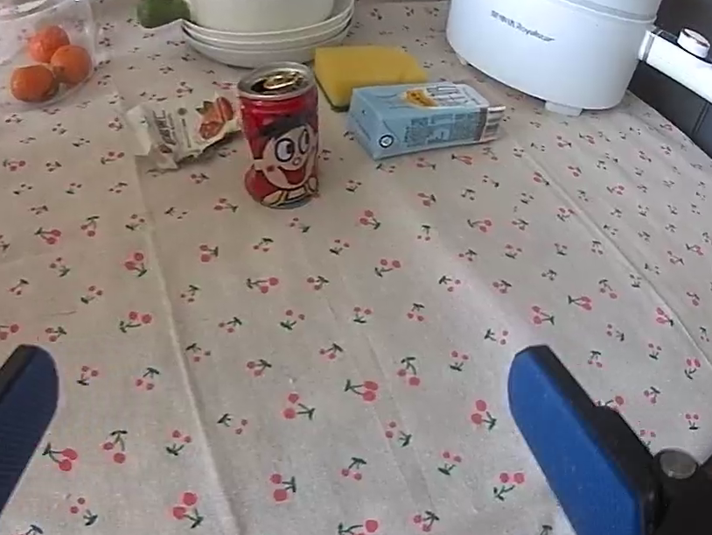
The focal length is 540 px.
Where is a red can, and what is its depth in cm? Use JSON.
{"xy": [277, 94], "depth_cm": 30.8}
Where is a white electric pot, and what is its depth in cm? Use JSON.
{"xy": [554, 3], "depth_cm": 40.7}
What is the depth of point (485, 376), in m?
0.27
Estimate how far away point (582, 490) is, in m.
0.07
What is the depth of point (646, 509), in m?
0.06
